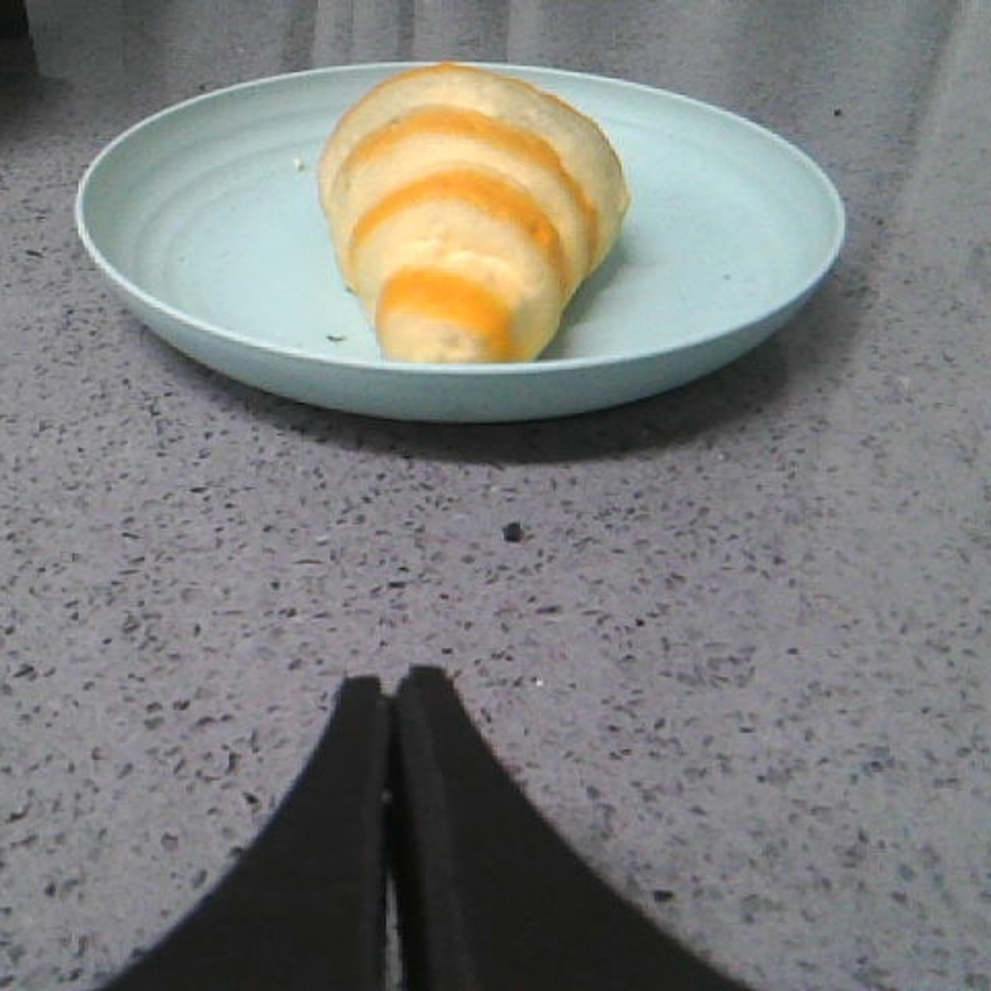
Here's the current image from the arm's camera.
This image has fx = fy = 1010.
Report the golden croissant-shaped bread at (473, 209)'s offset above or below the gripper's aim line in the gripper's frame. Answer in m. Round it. up by 0.05
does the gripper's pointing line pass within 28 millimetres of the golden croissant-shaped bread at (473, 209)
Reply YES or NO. NO
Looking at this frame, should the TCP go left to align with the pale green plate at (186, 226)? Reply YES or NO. YES
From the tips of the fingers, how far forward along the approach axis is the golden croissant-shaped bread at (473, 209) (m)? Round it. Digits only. 0.14
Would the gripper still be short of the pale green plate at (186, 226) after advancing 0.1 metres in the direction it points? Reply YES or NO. YES
